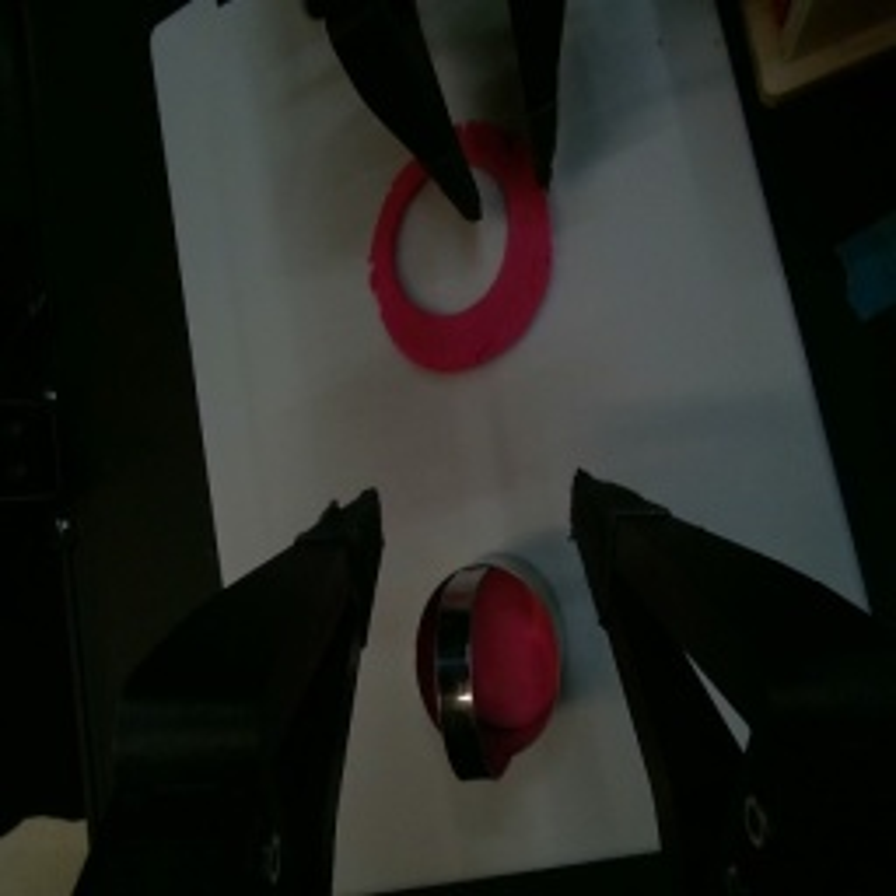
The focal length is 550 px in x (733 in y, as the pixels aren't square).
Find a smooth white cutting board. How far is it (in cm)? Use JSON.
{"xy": [659, 358], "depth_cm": 20.5}
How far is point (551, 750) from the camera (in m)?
0.210
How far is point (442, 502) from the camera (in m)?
0.230
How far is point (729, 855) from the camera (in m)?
0.082
